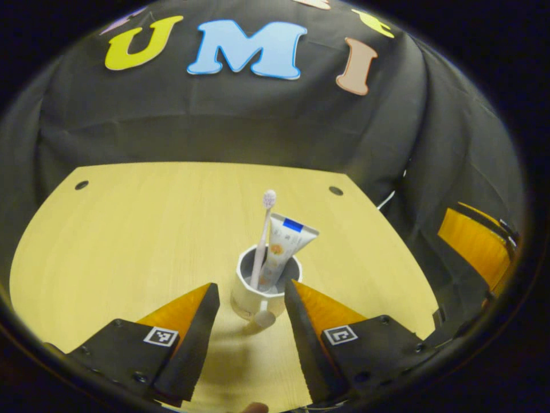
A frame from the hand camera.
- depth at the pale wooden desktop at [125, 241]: 30.2 centimeters
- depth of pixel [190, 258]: 32.5 centimeters
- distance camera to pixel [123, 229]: 32.2 centimeters
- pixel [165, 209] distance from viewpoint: 41.6 centimeters
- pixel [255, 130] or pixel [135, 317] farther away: Pixel [255, 130]
